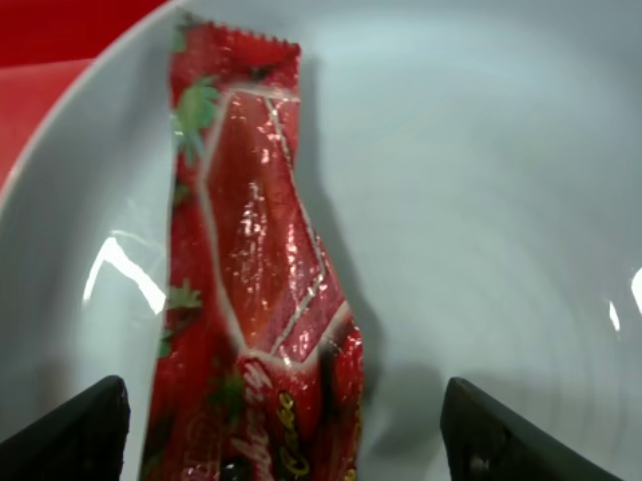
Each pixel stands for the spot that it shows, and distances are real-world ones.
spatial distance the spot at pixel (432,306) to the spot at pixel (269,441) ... 4.8cm
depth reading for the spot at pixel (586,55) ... 9.2cm
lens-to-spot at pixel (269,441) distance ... 9.3cm
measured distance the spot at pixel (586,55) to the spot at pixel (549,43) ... 0.8cm
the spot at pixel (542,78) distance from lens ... 9.6cm
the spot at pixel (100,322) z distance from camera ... 10.4cm
